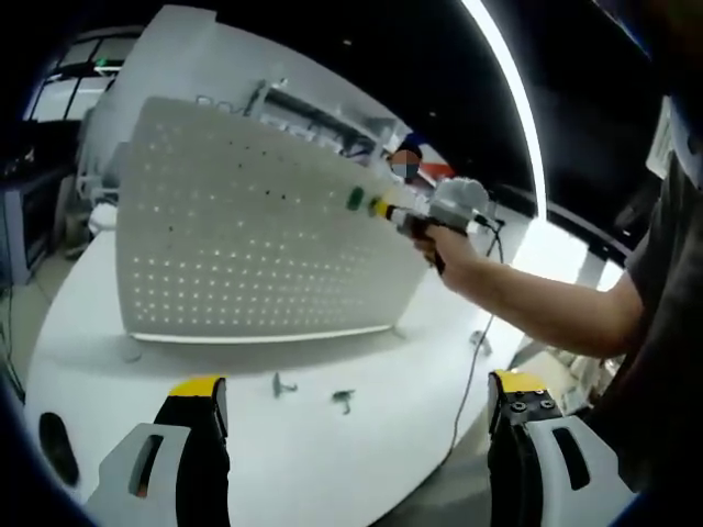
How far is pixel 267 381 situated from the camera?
1.132 ft

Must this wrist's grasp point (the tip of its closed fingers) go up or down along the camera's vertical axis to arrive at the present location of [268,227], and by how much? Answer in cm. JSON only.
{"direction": "up", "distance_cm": 11.2}

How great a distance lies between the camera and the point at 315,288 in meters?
0.451

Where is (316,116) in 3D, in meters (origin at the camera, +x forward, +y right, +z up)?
(2.257, -0.433, 1.740)

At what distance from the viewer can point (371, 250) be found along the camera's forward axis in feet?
1.616

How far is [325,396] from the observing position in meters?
0.366

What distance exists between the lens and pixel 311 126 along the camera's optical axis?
2.470 metres

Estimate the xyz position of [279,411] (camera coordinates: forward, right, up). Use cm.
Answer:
(30.0, -11.6, -22.1)

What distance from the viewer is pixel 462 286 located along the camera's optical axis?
283 millimetres

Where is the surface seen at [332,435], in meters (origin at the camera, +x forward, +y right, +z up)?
(0.293, -0.034, -0.258)

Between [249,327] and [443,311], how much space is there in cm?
91.8

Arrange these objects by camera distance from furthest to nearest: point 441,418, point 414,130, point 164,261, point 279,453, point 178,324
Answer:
point 414,130, point 441,418, point 178,324, point 164,261, point 279,453

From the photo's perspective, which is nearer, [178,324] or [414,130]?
[178,324]

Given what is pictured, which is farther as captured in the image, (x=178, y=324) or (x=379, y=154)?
(x=379, y=154)

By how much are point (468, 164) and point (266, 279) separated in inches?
192.04

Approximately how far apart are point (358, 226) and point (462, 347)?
24.99 inches

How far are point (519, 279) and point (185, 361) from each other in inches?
19.81

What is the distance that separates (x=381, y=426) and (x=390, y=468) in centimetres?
8.8

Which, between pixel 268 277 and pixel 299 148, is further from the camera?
pixel 268 277

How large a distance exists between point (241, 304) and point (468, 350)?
77.1 centimetres

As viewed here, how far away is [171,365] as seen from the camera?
10.42 inches

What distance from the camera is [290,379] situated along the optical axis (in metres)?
0.373

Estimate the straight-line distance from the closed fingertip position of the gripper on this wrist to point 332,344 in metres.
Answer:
0.418

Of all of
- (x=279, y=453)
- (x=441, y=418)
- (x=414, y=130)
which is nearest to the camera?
(x=279, y=453)

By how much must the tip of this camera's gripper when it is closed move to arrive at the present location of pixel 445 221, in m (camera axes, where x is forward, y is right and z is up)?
(0.182, 0.130, 0.117)

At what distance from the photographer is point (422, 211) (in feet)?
1.733

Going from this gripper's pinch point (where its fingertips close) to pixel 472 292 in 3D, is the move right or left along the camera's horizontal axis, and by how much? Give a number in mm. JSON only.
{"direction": "right", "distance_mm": 155}
